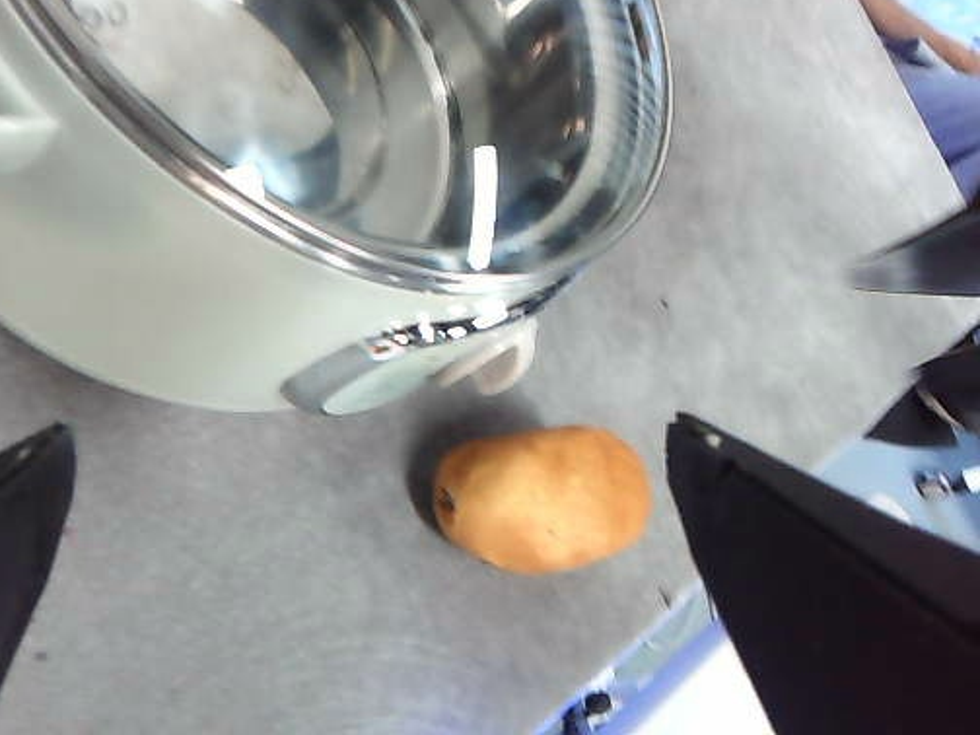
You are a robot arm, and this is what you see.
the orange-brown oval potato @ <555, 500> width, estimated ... 54 mm
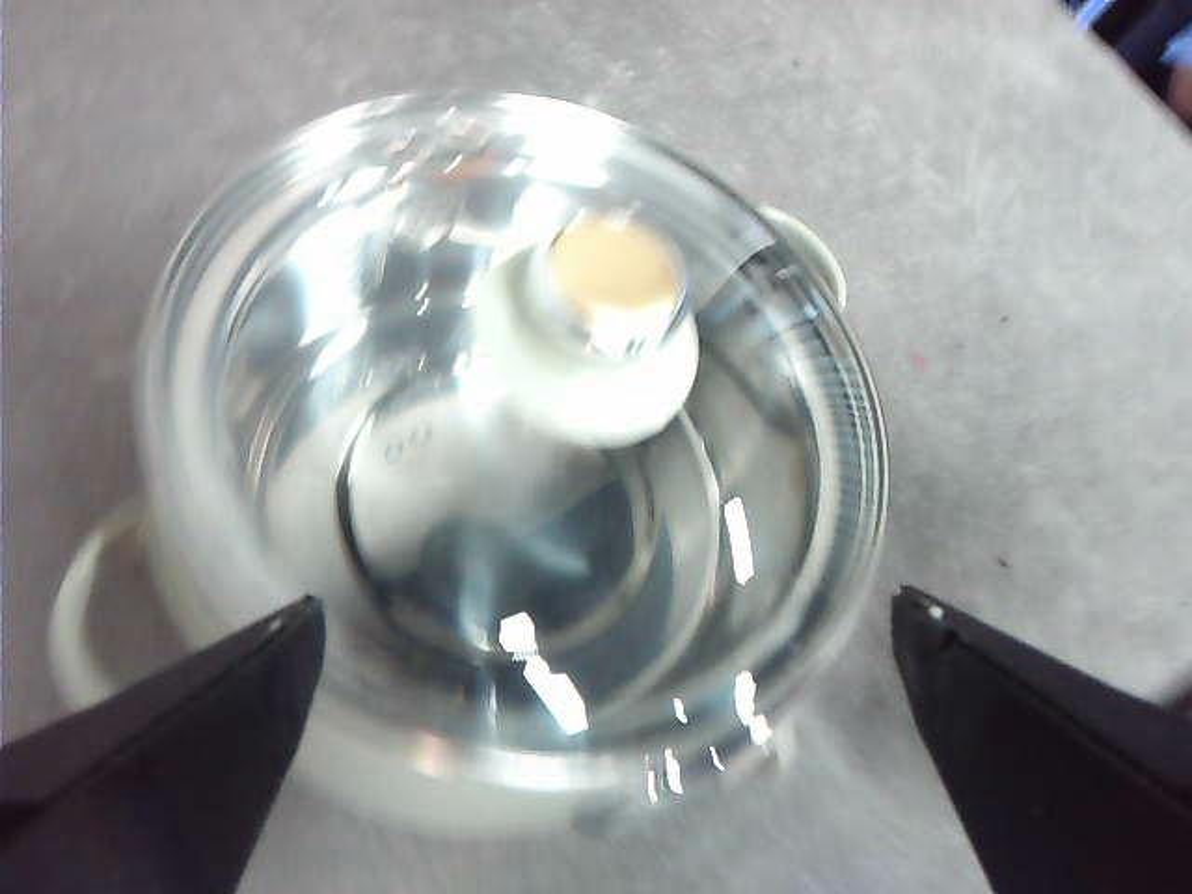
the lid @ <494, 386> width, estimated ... 234 mm
